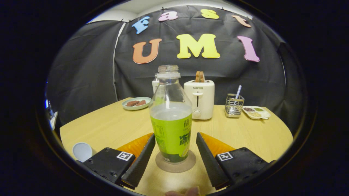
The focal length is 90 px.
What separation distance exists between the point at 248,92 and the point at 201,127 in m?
0.54

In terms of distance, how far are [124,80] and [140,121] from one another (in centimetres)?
68.3

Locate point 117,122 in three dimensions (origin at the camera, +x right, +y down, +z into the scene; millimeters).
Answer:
(-284, 123, 333)

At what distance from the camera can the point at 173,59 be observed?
614 millimetres

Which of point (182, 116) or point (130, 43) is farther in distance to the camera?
point (130, 43)

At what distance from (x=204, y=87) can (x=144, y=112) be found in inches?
13.33

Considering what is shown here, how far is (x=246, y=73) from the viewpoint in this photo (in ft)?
1.56

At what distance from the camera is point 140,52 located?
26.24 inches

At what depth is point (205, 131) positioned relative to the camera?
282 mm

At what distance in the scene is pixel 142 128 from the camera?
306mm

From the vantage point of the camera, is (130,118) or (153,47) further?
(153,47)

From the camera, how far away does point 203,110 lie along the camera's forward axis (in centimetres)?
33.7

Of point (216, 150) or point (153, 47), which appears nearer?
point (216, 150)

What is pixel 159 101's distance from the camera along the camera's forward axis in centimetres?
11.2

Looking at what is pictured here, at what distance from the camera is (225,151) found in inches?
3.02

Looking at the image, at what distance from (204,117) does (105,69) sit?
1.09 metres

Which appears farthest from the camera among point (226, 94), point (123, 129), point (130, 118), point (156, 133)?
point (226, 94)

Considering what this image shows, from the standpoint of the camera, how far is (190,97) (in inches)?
13.39

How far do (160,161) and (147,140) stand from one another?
9.7 cm

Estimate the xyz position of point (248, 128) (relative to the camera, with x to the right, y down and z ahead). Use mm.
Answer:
(288, 129, 243)

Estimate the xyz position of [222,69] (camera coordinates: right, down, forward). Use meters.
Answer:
(0.333, -0.248, 0.541)

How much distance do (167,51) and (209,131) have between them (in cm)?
68.9

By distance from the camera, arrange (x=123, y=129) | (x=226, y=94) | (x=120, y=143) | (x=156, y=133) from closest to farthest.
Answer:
1. (x=156, y=133)
2. (x=120, y=143)
3. (x=123, y=129)
4. (x=226, y=94)
